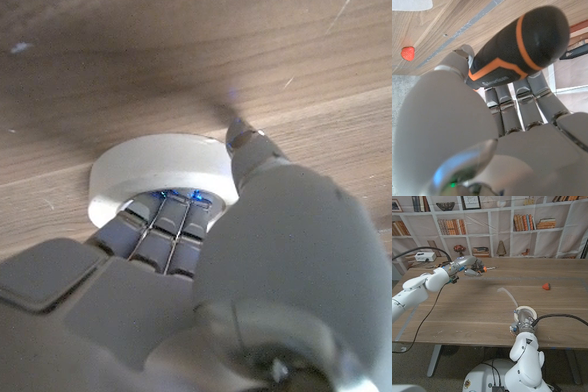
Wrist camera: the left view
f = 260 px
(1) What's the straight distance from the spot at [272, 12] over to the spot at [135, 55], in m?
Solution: About 0.06 metres, straight-line.
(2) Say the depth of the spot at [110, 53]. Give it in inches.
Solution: Somewhere near 4 inches.
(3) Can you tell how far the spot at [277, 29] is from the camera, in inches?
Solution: Approximately 4 inches.
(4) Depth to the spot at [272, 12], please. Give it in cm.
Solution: Somewhere near 10 centimetres.
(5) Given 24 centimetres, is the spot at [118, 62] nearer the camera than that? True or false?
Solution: true
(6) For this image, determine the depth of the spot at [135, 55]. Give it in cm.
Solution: It's roughly 11 centimetres from the lens.
